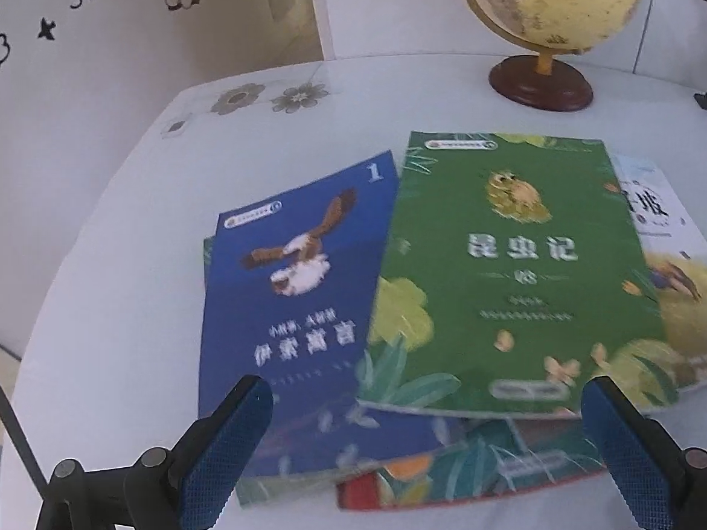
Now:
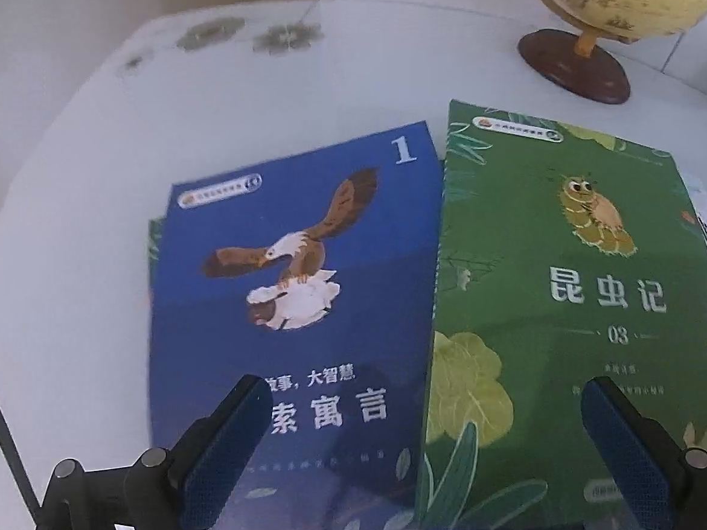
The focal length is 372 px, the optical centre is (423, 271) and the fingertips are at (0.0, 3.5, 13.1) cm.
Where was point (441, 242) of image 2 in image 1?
[391, 227]
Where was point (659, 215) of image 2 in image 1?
[579, 189]
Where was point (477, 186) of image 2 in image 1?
[422, 188]
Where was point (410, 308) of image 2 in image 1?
[372, 271]
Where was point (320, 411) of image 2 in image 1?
[312, 341]
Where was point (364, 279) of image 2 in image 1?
[345, 257]
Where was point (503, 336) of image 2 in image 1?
[429, 280]
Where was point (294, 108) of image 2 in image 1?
[305, 152]
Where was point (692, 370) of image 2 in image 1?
[603, 302]
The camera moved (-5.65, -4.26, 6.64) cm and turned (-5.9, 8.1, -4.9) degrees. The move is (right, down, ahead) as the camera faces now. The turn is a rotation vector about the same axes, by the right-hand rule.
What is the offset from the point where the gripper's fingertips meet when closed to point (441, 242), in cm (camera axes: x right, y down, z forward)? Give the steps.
In image 1: (391, 227)
Lens distortion: small
Without the rotation = (391, 227) rotated by (5.9, -8.1, 4.9) degrees = (342, 181)
Parallax in x = 342 - 441 = -99 px
Pixels from centre = 342 - 423 = -81 px
Depth = (focal length · move right - pixels from centre · move ahead) / parallax = (372 · (-5.65) - (-81) · 6.64) / (-99) = (-2101.8 - (-537.84)) / (-99) = -1563.96 / (-99) = 15.8 cm
Right of the camera = (x - centre x) · depth / focal length = (441 - 423) · 15.8 / 372 = 0.8 cm
Down from the camera = (y - centre y) · depth / focal length = (242 - 271) · 15.8 / 372 = -1.2 cm
Offset = (right, down, depth) - fingertips = (0.8, -1.2, 15.8) - (0.0, 3.5, 13.1) = (0.8, -4.7, 2.7) cm
If I closed now, would that point be between the fingertips? no
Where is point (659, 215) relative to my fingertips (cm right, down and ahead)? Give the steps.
In image 1: (579, 189)
Lens distortion: too large to triangulate
Estimated depth ≈ 18.3 cm
Right of the camera ≈ 13.8 cm
Down from the camera ≈ -3.3 cm
Offset = (right, down, depth) - fingertips = (13.8, -3.3, 18.3) - (0.0, 3.5, 13.1) = (13.8, -6.8, 5.2) cm
If I closed now, would that point be between the fingertips? no
